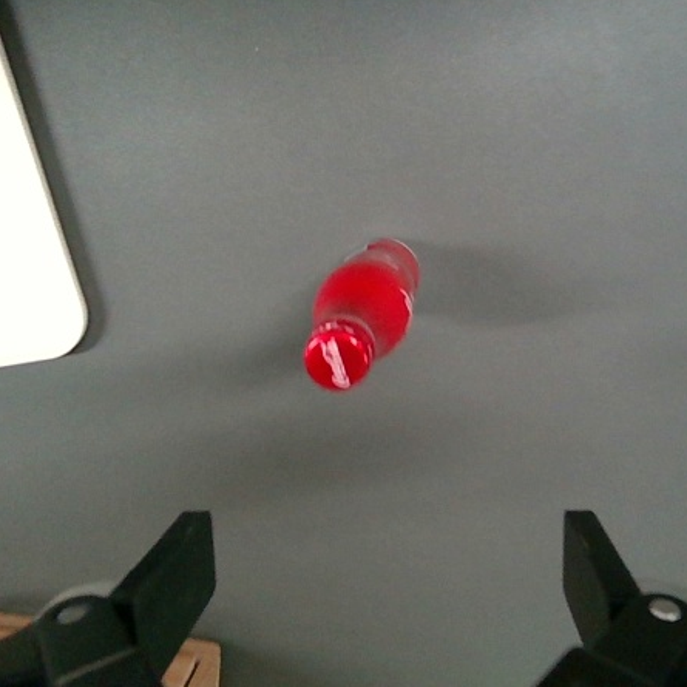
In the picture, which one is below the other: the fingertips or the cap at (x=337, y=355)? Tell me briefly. In the picture, the fingertips are below the cap at (x=337, y=355).
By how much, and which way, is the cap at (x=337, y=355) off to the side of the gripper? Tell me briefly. Estimate: 0.9 inches left.
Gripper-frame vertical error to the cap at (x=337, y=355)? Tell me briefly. Target offset 1.1 inches up.
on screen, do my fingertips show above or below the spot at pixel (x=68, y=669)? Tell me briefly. The fingertips appear above the spot at pixel (x=68, y=669) in the 2D image.
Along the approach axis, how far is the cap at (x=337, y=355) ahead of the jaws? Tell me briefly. 3.2 inches forward.
